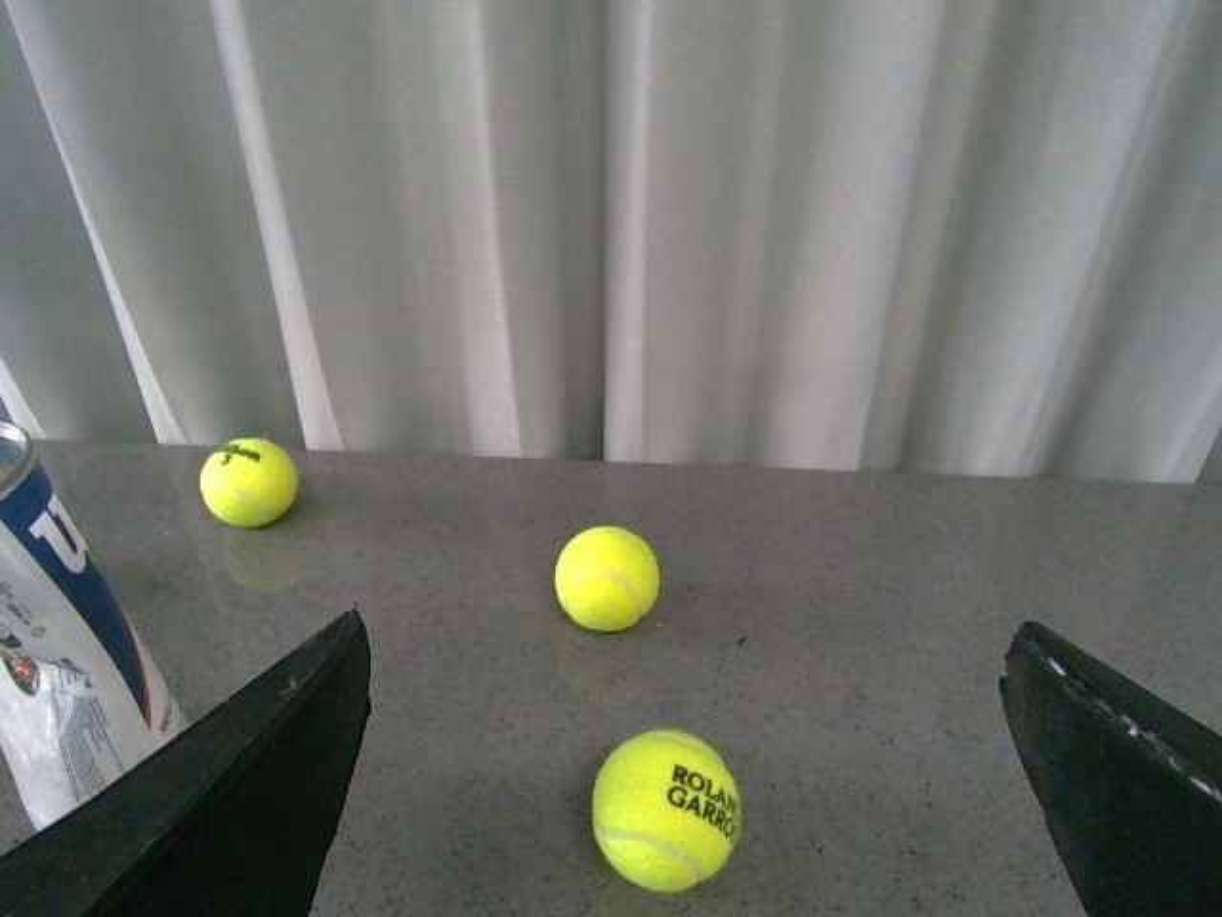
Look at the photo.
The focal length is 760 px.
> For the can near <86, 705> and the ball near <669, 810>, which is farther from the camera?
ball
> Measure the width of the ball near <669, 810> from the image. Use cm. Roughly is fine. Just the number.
7
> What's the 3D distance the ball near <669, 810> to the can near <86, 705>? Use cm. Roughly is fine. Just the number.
23
